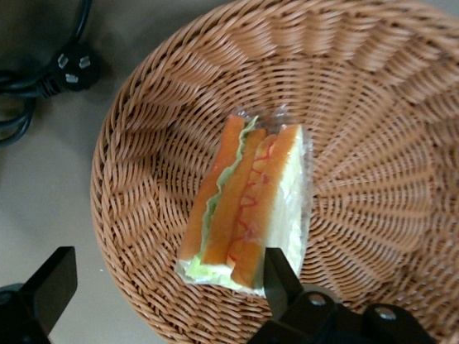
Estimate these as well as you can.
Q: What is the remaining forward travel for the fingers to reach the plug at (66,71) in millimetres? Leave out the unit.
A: 93
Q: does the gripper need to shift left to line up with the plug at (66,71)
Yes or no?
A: yes
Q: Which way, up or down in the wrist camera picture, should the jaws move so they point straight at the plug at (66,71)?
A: up
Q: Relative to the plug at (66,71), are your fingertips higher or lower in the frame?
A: lower
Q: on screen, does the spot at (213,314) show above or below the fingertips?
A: below
